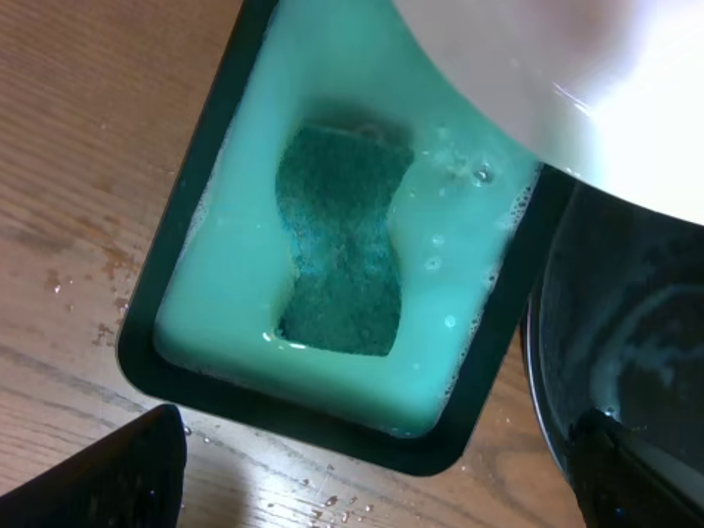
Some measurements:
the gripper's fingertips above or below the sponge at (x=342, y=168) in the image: below
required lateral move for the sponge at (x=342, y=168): left
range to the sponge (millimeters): 257
